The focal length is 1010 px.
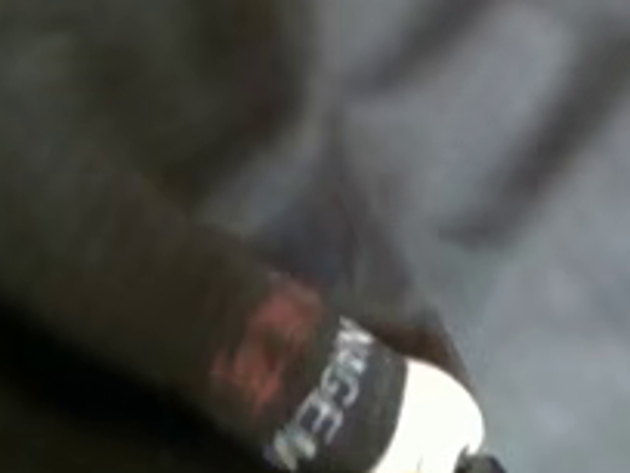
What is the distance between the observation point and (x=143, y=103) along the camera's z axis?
0.118 meters

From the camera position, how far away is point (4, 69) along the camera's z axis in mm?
110

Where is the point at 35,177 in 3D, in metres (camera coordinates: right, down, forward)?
(-0.030, -0.007, 0.113)

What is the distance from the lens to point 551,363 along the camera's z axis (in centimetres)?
16.9

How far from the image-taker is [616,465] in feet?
0.633

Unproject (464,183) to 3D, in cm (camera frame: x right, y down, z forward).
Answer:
(2.2, -0.8, 14.3)

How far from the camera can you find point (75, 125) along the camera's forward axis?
114 millimetres

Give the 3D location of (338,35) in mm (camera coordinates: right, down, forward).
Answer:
(3, -25, 122)

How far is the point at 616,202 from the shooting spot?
154mm

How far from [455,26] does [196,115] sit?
36mm

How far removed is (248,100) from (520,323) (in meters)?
0.064

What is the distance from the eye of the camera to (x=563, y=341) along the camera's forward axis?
0.546ft

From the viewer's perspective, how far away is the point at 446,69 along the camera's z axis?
0.132 m

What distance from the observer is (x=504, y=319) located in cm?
15.9
